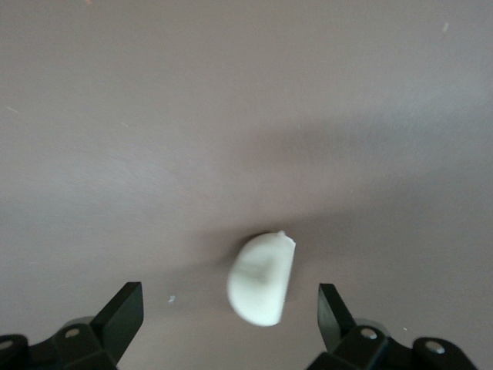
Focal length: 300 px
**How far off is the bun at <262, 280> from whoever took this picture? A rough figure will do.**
21cm.

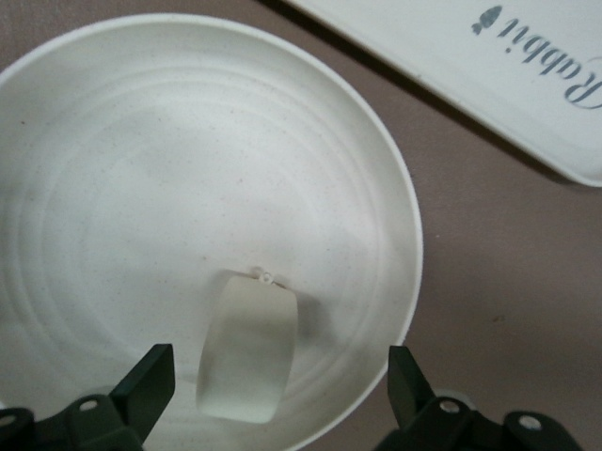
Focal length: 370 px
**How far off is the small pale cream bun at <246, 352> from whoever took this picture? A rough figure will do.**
14cm.

